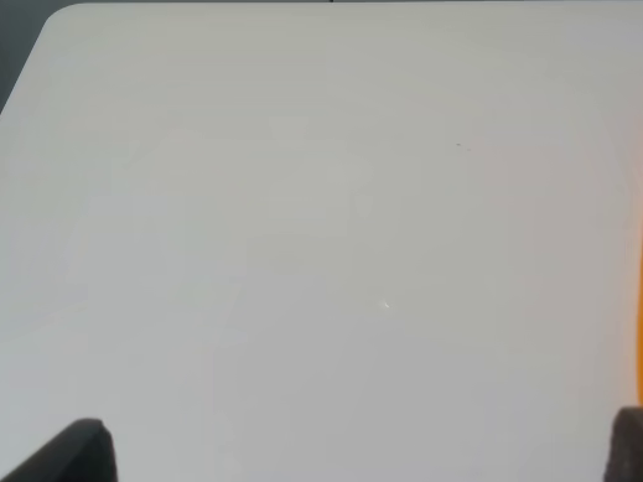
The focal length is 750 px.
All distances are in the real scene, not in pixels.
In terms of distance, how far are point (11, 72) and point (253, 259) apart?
0.536 m

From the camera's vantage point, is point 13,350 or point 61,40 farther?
point 61,40

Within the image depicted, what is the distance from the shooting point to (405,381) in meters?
0.414

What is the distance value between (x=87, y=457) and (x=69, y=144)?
0.485 meters

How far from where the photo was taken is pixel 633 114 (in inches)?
21.75

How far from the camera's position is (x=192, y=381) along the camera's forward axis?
418 millimetres

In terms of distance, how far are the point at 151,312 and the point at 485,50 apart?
1.126 feet

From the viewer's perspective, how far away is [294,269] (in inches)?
18.43

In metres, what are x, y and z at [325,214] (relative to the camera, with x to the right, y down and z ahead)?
(0.002, -0.017, 0.498)

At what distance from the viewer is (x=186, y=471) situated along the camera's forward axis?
383 mm

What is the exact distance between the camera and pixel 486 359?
16.60 inches

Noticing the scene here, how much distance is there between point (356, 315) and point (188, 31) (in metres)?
0.321

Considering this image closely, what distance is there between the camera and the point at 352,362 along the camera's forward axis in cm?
42.3

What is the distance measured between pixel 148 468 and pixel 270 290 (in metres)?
0.126

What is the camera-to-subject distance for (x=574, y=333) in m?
0.431

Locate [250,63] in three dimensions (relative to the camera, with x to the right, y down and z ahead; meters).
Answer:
(-0.057, -0.142, 0.607)

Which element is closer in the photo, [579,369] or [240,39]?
[579,369]

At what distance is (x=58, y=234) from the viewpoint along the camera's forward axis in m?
0.492

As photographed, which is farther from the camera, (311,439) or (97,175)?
(97,175)

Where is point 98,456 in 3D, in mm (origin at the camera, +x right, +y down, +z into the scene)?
(-30, 29, 103)

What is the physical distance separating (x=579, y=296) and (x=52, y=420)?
30.6 centimetres
